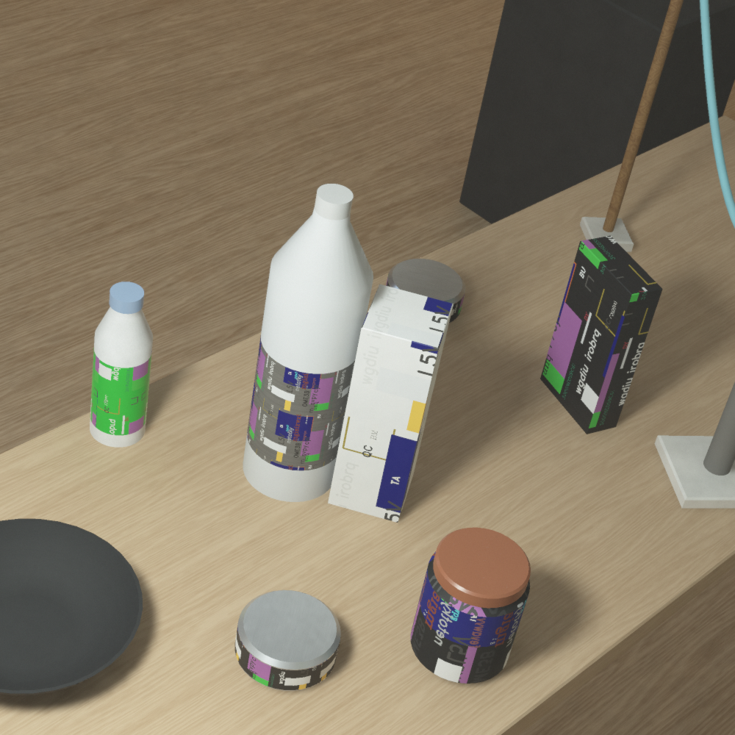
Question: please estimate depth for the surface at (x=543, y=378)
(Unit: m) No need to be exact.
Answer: 1.6 metres

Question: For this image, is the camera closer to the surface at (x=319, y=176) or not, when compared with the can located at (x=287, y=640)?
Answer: No

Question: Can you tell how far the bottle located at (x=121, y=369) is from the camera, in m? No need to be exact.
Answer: 1.4 metres

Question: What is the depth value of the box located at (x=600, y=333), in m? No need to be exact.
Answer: 1.5 metres

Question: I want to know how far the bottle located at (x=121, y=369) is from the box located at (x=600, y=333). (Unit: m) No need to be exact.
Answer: 0.5 metres

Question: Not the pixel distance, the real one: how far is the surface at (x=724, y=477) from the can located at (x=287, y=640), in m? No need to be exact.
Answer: 0.5 metres

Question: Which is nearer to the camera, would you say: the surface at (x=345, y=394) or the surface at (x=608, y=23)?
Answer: The surface at (x=345, y=394)

